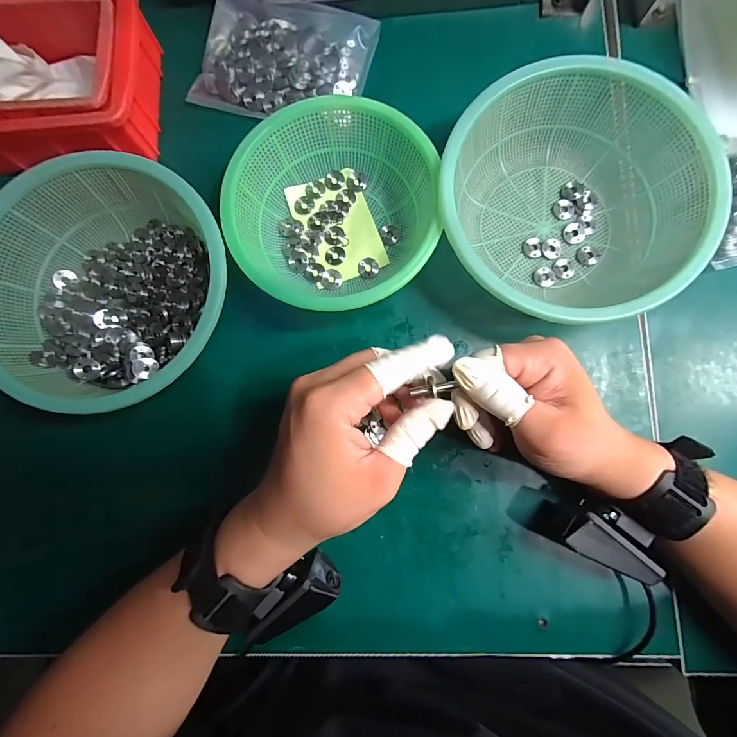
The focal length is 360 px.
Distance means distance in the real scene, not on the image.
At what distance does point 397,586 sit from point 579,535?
137 millimetres

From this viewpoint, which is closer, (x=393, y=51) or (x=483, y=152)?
(x=483, y=152)

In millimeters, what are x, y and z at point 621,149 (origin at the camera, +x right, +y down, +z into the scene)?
(202, -174, 294)

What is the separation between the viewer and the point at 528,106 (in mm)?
286

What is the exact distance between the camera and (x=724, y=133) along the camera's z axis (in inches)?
12.49

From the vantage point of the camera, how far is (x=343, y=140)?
0.305 meters

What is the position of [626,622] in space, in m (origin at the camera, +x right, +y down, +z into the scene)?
(0.192, 0.189, 0.270)

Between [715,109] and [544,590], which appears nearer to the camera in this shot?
[544,590]

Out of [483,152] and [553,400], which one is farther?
[483,152]

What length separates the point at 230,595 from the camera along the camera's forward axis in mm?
202

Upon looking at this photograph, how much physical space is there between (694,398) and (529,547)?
17.7 cm

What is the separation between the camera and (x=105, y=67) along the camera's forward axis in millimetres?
282

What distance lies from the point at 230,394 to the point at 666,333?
1.193 feet

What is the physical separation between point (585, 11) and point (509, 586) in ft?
1.643

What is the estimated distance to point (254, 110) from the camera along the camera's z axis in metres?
0.333

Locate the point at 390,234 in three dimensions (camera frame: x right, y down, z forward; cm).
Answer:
(1.8, -11.5, 31.3)

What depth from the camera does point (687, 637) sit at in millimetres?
266

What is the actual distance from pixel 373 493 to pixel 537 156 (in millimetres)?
310

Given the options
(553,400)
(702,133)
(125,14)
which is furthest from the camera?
(125,14)

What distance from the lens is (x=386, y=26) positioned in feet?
1.114

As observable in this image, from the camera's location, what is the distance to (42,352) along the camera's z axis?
28.7 cm

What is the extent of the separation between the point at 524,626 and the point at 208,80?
530mm

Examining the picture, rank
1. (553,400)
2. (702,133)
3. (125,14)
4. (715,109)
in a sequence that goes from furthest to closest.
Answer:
(715,109)
(125,14)
(702,133)
(553,400)
